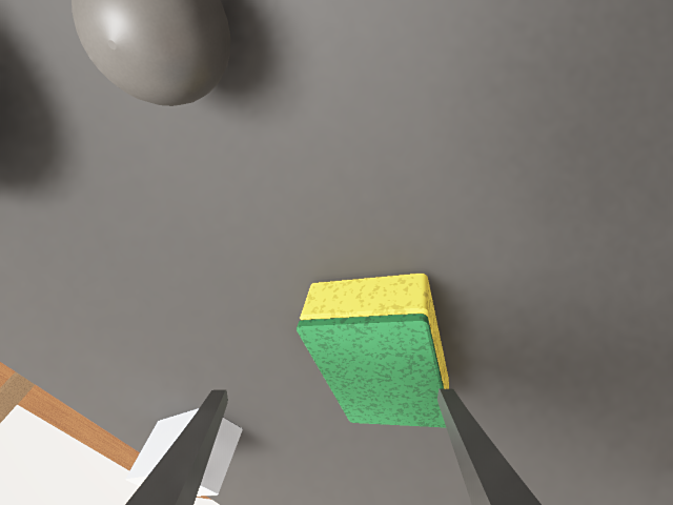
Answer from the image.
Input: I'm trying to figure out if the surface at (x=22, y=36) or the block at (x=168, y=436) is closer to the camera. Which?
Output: The surface at (x=22, y=36) is in front.
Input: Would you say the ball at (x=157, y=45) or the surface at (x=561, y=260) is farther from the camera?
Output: It would be the surface at (x=561, y=260).
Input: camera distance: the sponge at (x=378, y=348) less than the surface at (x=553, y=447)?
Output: yes
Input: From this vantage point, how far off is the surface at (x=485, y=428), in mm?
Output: Estimated at 253 millimetres.
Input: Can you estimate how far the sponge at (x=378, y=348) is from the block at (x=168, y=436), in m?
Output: Just about 0.279 metres.
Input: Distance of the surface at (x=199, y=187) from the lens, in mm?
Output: Roughly 160 millimetres.
